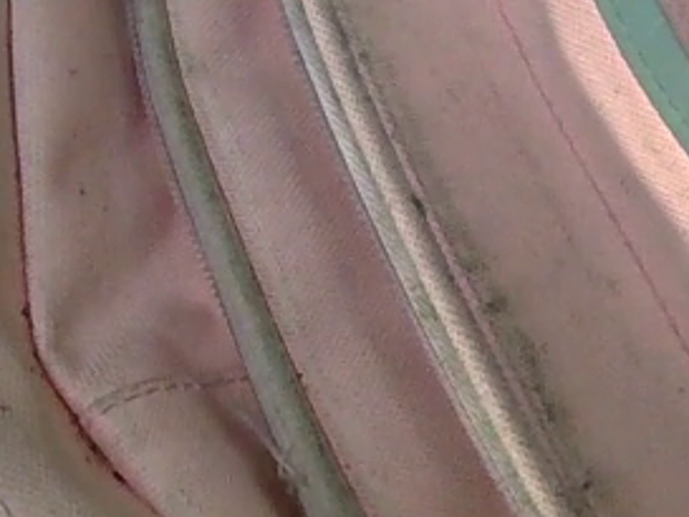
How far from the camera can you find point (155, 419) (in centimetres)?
13.9

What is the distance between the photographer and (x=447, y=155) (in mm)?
146

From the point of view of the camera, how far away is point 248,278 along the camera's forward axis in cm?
14.8

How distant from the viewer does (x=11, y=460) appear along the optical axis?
126mm

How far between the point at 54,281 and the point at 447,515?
62 mm

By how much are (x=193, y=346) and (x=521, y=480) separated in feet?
0.164

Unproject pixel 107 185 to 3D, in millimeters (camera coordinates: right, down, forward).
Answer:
(-34, -11, 152)

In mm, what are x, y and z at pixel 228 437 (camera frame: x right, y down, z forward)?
(-15, 24, 142)

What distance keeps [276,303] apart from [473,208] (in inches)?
1.23

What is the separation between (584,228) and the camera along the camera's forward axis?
0.469 feet

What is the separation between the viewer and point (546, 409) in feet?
0.442

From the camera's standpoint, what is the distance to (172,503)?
0.442 feet

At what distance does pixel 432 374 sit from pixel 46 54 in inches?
2.85

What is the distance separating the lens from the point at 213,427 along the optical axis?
141 millimetres

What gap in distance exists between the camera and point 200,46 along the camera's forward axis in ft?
0.520

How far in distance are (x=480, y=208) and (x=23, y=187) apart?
0.207 ft

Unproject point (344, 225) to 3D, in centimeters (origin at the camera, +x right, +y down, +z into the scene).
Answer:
(0.0, -0.5, 14.7)
